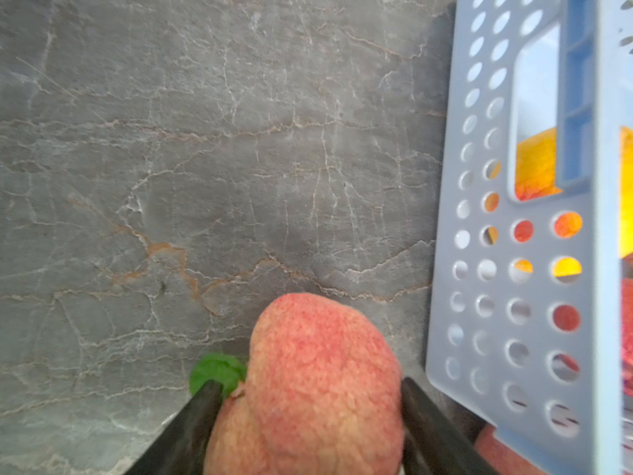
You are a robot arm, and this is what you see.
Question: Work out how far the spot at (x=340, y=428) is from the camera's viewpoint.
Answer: 70 mm.

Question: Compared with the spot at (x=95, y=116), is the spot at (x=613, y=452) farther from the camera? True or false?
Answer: false

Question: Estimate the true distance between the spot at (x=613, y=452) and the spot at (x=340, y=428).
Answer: I'd say 74 mm.

